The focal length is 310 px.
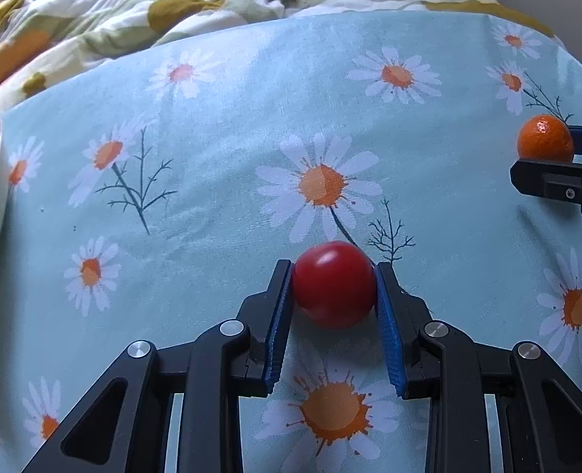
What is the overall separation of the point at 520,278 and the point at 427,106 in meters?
0.12

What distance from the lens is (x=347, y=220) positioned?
141 millimetres

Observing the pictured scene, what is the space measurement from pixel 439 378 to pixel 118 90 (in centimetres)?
24.6

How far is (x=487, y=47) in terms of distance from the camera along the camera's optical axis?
7.33 inches

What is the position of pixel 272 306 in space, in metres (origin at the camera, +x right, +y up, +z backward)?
(-0.006, -0.022, -0.095)

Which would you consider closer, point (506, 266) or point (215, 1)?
point (506, 266)

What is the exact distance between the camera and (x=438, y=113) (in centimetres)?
16.1

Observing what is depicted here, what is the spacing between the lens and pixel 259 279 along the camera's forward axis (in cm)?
13.4

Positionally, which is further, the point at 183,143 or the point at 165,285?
the point at 183,143

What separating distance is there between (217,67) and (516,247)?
0.21 meters

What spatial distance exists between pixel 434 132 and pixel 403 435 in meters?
0.16

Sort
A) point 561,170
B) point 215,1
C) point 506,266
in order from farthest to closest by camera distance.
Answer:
point 215,1 > point 506,266 > point 561,170

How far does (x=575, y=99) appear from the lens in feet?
0.51

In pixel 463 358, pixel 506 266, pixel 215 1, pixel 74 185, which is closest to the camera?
pixel 463 358

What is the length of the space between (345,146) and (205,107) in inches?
3.48

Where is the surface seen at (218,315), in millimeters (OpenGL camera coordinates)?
(-32, -34, -130)

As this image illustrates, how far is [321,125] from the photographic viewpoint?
0.16m

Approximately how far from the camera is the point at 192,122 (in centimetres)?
16.9

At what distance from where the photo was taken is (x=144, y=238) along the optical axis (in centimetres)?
14.4

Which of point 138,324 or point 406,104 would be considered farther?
point 406,104

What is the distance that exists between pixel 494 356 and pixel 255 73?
0.19m

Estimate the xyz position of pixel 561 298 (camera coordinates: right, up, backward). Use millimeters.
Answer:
(137, -40, -115)

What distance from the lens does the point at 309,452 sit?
0.348 feet
